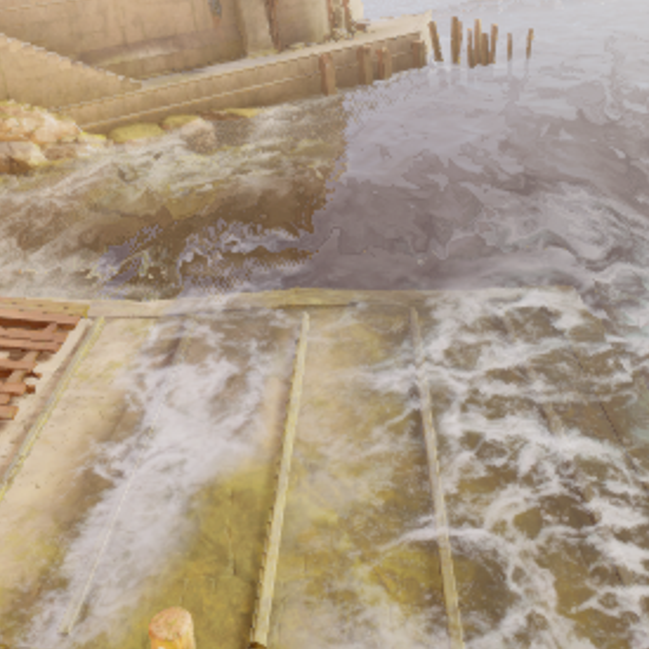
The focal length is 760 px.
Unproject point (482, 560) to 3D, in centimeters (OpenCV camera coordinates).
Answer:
(139, 204, 758)

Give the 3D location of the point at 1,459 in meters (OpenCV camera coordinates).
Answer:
(-3.79, 1.51, 9.00)

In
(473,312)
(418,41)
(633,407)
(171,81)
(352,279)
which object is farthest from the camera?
(418,41)

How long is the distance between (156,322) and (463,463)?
5.38 metres

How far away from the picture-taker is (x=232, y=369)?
1060cm

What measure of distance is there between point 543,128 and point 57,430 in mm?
18258

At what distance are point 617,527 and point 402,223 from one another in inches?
404

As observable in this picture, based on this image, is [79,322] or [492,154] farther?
[492,154]

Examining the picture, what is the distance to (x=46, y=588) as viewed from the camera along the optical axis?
7341mm

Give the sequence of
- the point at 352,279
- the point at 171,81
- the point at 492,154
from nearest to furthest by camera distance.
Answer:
the point at 352,279 → the point at 492,154 → the point at 171,81

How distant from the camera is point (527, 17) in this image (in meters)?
45.4

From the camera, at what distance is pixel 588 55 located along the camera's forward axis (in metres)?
32.3

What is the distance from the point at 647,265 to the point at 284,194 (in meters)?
8.48

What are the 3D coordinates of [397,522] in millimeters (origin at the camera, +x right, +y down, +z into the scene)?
(674, 1841, 8023)

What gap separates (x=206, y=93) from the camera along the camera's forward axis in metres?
24.3

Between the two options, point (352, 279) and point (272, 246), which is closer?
point (352, 279)

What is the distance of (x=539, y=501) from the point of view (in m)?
8.23

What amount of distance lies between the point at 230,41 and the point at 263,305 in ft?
58.8

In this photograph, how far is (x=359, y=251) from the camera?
16113 millimetres

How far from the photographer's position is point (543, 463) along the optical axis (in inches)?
344

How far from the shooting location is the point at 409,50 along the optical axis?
92.4 feet

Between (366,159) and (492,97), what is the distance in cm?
793

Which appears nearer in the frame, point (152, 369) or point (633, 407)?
point (633, 407)
